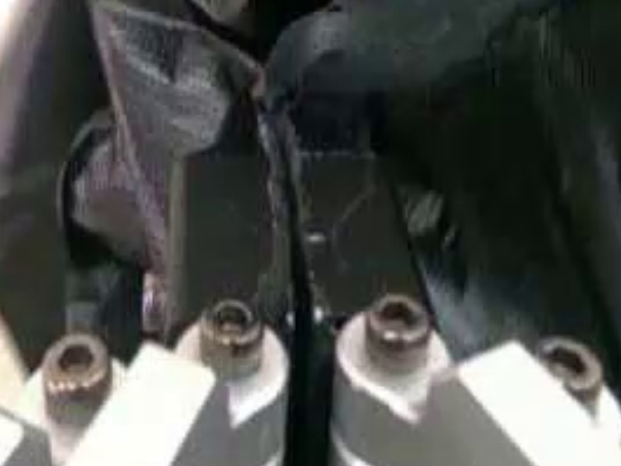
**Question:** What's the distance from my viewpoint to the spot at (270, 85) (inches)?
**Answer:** 5.2

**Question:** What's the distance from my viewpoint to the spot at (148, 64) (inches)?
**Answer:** 5.6

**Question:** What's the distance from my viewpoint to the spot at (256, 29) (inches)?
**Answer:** 5.4

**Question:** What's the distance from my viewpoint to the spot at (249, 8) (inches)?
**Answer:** 5.3

